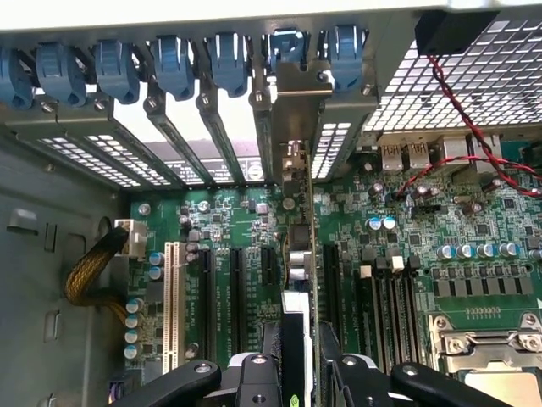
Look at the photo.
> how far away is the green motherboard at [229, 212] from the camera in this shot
The camera is 23.0 centimetres from the green motherboard at [229, 212].
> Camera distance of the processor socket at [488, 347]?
It's roughly 20.3 centimetres from the lens.
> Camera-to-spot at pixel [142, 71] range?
The camera is 12.4 centimetres from the spot at pixel [142, 71].
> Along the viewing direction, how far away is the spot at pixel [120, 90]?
The camera is 11.9 centimetres from the spot at pixel [120, 90].
